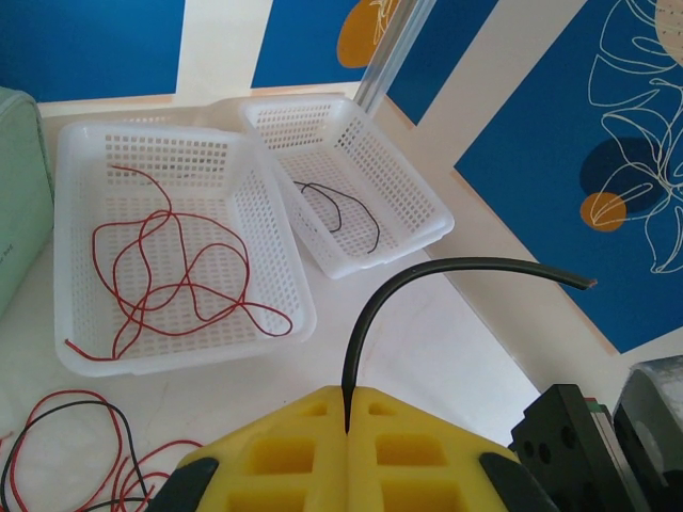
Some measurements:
1. how far away is the surface at column 345, row 227 from the surface at column 232, row 349
Straight line: 36.2 centimetres.
2. Tell me how far it is between the surface at column 51, row 349 and the surface at column 526, row 446.
I get 50.4 centimetres.
3. Estimate the camera's range to the surface at column 517, row 256.
About 73.6 centimetres.
